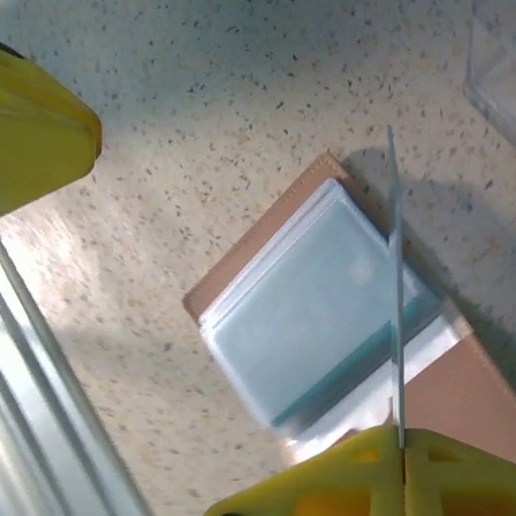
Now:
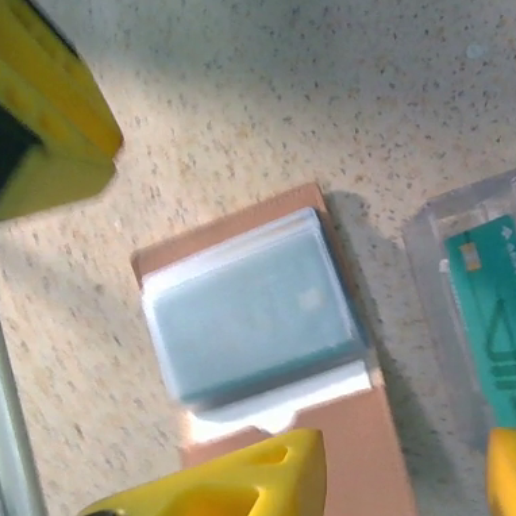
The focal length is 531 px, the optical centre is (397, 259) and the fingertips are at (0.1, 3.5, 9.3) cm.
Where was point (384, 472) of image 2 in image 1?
[513, 432]
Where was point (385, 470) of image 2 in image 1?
[514, 430]
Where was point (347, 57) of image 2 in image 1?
[314, 16]
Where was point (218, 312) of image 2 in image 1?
[277, 321]
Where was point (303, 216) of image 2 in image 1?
[326, 190]
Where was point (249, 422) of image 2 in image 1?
[348, 425]
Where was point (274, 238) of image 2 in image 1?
[305, 223]
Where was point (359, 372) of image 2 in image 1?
[442, 329]
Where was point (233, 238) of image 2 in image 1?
[267, 243]
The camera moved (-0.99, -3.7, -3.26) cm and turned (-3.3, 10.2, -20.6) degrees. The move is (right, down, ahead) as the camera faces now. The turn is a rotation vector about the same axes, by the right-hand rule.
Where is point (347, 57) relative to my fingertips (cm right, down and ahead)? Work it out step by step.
In image 1: (314, 16)
Lens distortion: small
Corrected for the turn = (314, 16) rotated by (3.3, -10.2, 20.6) degrees = (316, -62)
Disparity in y = -62 - 57 = -119 px
Pixels from centre = -62 - 259 = -321 px
Depth = (focal length * move down - pixels from centre * move ahead) / disparity = (531 * (-3.7) - (-321) * (-3.26)) / (-119) = (-1964.7 - 1046.46) / (-119) = -3011.16 / (-119) = 25.3 cm
Right of the camera = (x - centre x) * depth / focal length = (347 - 397) * 25.3 / 531 = -2.4 cm
Down from the camera = (y - centre y) * depth / focal length = (57 - 259) * 25.3 / 531 = -9.6 cm
From the fingertips = (right, down, depth) - fingertips = (-2.4, -9.6, 25.3) - (0.1, 3.5, 9.3) = (-2.5, -13.1, 16.0) cm
Is that point where the fingertips would close? no
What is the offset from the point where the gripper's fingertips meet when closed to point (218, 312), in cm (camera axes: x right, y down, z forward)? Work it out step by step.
In image 1: (277, 321)
Lens distortion: small
Corrected for the turn = (277, 321) rotated by (3.3, -10.2, 20.6) degrees = (165, 227)
Disparity in y = 227 - 312 = -85 px
Pixels from centre = 227 - 259 = -32 px
Depth = (focal length * move down - pixels from centre * move ahead) / disparity = (531 * (-3.7) - (-32) * (-3.26)) / (-85) = (-1964.7 - 104.32) / (-85) = -2069.02 / (-85) = 24.3 cm
Right of the camera = (x - centre x) * depth / focal length = (218 - 397) * 24.3 / 531 = -8.2 cm
Down from the camera = (y - centre y) * depth / focal length = (312 - 259) * 24.3 / 531 = 2.4 cm
From the fingertips = (right, down, depth) - fingertips = (-8.2, 2.4, 24.3) - (0.1, 3.5, 9.3) = (-8.3, -1.1, 15.0) cm
Is that point where the fingertips would close? no
